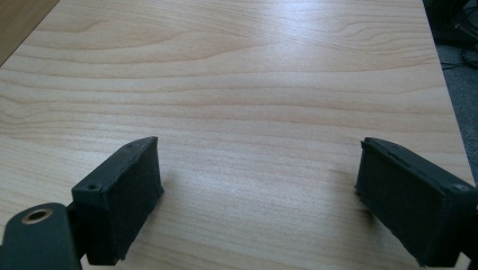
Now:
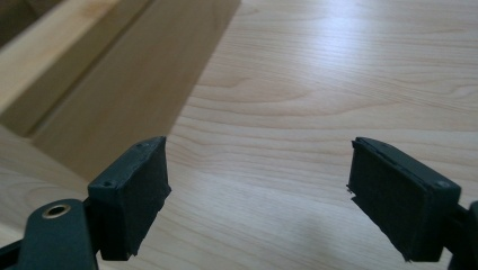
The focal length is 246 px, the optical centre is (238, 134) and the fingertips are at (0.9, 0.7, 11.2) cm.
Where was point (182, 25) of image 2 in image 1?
out of view
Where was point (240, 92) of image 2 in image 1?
[90, 38]
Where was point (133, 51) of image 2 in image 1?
out of view
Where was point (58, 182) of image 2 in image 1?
out of view
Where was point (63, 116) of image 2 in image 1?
out of view
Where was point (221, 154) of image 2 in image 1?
[44, 114]
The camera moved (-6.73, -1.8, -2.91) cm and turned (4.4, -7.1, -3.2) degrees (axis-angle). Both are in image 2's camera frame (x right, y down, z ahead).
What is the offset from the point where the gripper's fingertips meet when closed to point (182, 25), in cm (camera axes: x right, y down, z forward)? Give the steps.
Match in image 1: out of view, so can't triangulate
Depth ≈ 15.8 cm
Right of the camera = (x − centre x) × depth ÷ focal length = (182 − 238) × 15.8 ÷ 246 = -3.6 cm
Down from the camera = (y − centre y) × depth ÷ focal length = (25 − 134) × 15.8 ÷ 246 = -7.0 cm
From the fingertips = (right, down, depth) − fingertips = (-3.6, -7.0, 15.8) − (0.9, 0.7, 11.2) = (-4.5, -7.7, 4.6) cm
Would closing now pinch that exact spot? no
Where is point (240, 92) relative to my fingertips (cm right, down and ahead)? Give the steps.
Match in image 1: (90, 38)
Lens distortion: small
Corrected for the turn = (90, 38) rotated by (-4.4, 7.1, 3.2) degrees = (136, 58)
Disparity in x = 136 − 240 = -104 px
Pixels from centre = 136 − 238 = -102 px
Depth = (focal length × move right − pixels from centre × move ahead) ÷ disparity = (246 × (-6.73) − (-102) × (-2.91)) ÷ (-104) = (-1655.58 − 296.82) ÷ (-104) = -1952.4 ÷ (-104) = 18.8 cm
Right of the camera = (x − centre x) × depth ÷ focal length = (240 − 238) × 18.8 ÷ 246 = 0.2 cm
Down from the camera = (y − centre y) × depth ÷ focal length = (92 − 134) × 18.8 ÷ 246 = -3.2 cm
From the fingertips = (right, down, depth) − fingertips = (0.2, -3.2, 18.8) − (0.9, 0.7, 11.2) = (-0.7, -3.9, 7.6) cm
Would closing now pinch that exact spot? no
